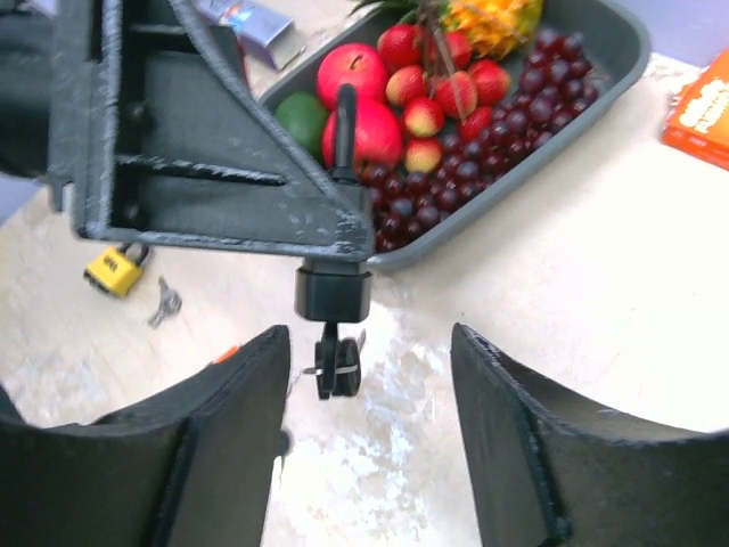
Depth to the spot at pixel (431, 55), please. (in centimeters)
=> 42.1 cm
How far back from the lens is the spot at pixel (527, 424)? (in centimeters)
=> 7.6 cm
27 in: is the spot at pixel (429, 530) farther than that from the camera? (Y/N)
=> N
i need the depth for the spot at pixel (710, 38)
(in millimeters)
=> 414 mm
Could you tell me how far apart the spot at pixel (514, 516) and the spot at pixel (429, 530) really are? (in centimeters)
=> 29.9 cm
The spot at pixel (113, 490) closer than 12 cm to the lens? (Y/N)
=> Y
